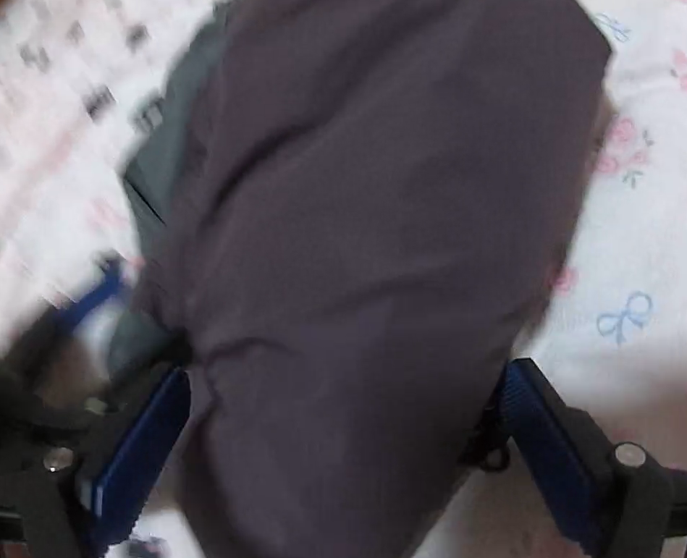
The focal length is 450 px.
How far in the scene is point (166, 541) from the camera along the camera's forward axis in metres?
0.15

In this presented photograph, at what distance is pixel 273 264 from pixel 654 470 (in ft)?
0.33

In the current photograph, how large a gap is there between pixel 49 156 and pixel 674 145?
1.372 feet

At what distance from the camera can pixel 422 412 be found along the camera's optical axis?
0.349ft

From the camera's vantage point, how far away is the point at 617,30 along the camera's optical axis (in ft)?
0.43

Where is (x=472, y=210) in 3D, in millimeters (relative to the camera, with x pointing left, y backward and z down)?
(-33, -110, -17)

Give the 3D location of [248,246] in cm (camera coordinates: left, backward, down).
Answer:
(2.6, -12.1, -0.9)

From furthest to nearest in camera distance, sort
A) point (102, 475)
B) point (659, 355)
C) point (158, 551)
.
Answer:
point (158, 551), point (659, 355), point (102, 475)

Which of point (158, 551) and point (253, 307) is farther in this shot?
point (158, 551)

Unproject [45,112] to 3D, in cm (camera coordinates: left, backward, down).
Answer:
(31.4, -37.3, -16.7)

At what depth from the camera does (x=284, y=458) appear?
0.358 ft

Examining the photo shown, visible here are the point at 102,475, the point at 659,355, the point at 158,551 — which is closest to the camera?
the point at 102,475

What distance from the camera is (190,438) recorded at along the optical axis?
0.399 ft

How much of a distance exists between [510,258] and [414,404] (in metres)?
0.04

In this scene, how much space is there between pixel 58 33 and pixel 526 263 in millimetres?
722

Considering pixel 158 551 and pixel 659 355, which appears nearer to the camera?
pixel 659 355

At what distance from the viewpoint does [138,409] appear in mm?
88

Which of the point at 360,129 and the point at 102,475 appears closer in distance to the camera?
the point at 102,475

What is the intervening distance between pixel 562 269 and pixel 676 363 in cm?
4.7

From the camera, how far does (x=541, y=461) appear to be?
8.6cm

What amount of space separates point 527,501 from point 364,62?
137 mm

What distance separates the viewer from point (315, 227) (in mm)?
115

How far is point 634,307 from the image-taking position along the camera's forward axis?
11.4cm
